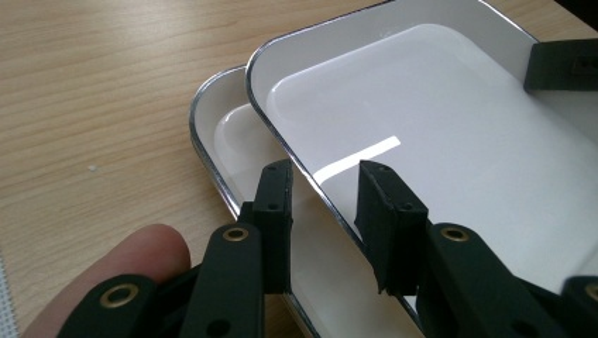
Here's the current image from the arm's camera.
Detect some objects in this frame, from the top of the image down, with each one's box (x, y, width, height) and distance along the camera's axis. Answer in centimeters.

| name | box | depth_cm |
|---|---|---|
| white metal tray | [247, 0, 351, 293] | 16.1 |
| white metal tray | [190, 68, 230, 269] | 11.7 |

